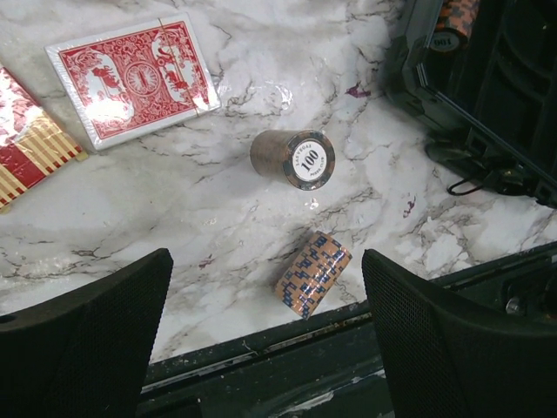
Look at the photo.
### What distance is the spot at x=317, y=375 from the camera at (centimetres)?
That's 35.1 cm.

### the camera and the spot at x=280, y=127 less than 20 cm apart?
no

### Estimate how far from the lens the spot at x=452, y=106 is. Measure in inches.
10.7 in.

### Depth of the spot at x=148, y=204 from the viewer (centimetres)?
I'd estimate 25.5 cm.

